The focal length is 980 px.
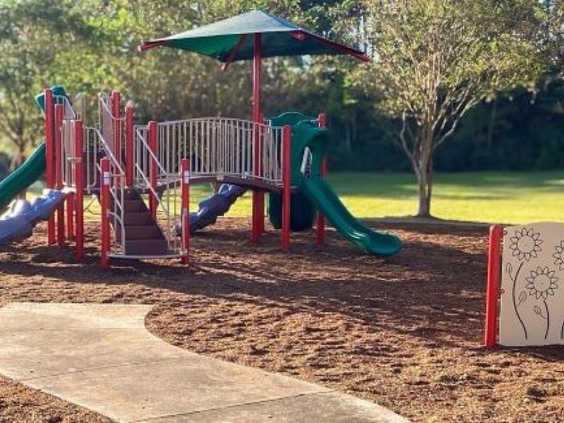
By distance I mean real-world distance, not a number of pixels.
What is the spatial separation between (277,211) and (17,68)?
16.6 metres

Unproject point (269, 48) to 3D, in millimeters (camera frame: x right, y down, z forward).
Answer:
(-213, -2800, 16938)

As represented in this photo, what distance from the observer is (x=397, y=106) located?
2098 cm

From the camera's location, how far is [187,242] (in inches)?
483

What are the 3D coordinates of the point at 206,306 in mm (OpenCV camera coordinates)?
(-725, 916, 9492)

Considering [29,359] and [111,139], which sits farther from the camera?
[111,139]

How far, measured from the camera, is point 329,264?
1291 centimetres

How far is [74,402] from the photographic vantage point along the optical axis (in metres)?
5.95

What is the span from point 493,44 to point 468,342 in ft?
38.8

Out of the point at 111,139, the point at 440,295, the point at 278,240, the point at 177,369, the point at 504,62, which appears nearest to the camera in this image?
the point at 177,369

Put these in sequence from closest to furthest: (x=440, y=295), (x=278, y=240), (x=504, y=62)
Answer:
(x=440, y=295), (x=278, y=240), (x=504, y=62)

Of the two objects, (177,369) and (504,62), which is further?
(504,62)

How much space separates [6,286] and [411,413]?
19.6 ft

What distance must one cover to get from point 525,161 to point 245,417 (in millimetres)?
46905

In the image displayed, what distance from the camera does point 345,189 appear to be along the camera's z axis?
35875 millimetres

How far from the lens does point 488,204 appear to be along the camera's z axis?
91.7ft

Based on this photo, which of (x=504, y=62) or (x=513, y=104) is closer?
(x=504, y=62)

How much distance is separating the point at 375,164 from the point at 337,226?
37.8 m

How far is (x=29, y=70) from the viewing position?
3112 centimetres

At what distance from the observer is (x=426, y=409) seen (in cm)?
601

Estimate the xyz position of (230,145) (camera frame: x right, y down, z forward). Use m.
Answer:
(-0.75, -0.96, 14.37)

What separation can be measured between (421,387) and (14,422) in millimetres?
2636

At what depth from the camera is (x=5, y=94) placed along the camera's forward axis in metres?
31.7
